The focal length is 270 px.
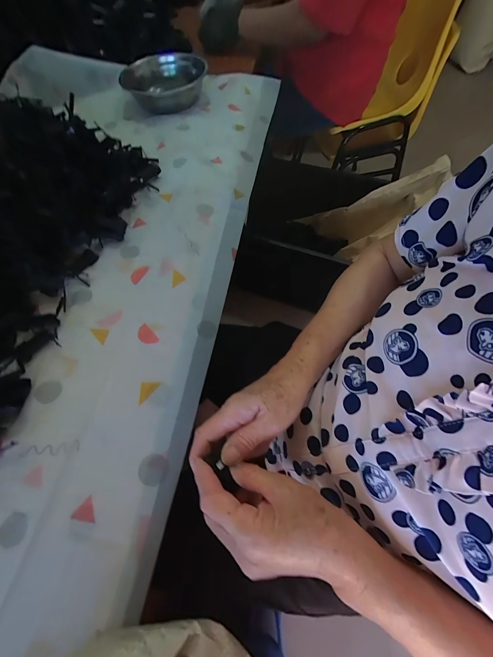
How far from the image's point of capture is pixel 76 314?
39.9 centimetres

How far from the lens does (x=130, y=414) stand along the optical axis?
329mm

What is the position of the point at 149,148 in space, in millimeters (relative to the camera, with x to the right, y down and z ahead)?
(-203, -375, 566)

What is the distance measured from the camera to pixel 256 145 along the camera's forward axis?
0.62 metres

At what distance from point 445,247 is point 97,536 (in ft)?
1.42

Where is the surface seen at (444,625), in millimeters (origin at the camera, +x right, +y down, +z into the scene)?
(137, 204, 187)

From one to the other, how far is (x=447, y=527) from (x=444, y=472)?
0.04 meters

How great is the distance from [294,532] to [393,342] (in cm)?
16.9

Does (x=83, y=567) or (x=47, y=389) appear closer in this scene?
(x=83, y=567)

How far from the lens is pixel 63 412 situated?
33.2 cm

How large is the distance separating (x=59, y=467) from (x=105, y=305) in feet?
0.70

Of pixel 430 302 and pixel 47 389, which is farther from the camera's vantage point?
pixel 47 389

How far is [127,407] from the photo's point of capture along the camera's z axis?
33.2cm

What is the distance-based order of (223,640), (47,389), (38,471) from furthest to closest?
(47,389)
(38,471)
(223,640)

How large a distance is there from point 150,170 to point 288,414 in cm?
52.8

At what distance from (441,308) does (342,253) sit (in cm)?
74.7

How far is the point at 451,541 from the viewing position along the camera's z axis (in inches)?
7.23

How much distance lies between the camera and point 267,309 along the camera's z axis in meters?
1.07

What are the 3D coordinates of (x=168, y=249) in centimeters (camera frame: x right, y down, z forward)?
(-12.9, -13.0, 44.5)

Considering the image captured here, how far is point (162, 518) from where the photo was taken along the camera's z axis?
28.7 centimetres

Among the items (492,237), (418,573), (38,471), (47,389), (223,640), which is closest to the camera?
(492,237)

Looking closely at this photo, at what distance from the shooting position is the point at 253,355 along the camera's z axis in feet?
1.73

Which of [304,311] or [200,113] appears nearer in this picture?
[200,113]
